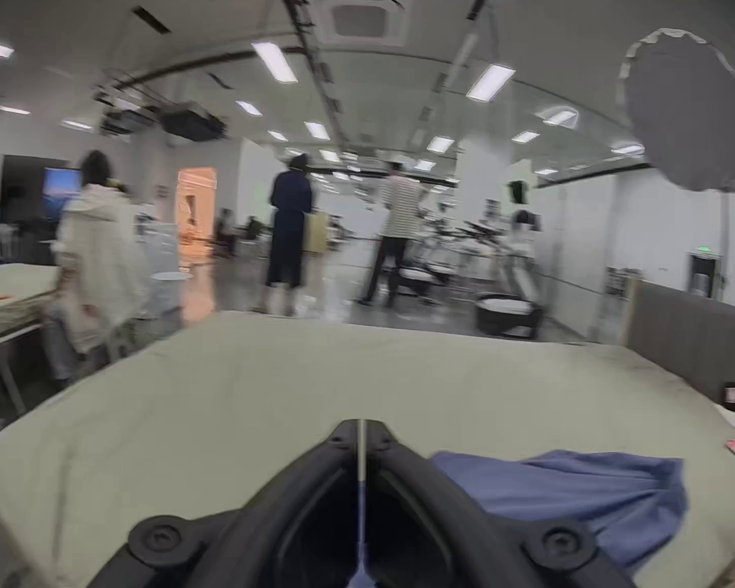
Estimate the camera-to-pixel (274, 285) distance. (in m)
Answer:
about 2.65 meters
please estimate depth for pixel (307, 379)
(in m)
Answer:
about 0.70 meters
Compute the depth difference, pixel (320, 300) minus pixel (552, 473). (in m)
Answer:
about 3.11 meters
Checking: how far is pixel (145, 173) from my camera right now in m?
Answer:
about 5.56 meters
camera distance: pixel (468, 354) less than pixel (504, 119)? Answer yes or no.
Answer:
yes
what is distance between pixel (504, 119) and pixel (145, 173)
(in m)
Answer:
about 8.88 meters
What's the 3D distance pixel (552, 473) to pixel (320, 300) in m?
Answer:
about 3.25 meters
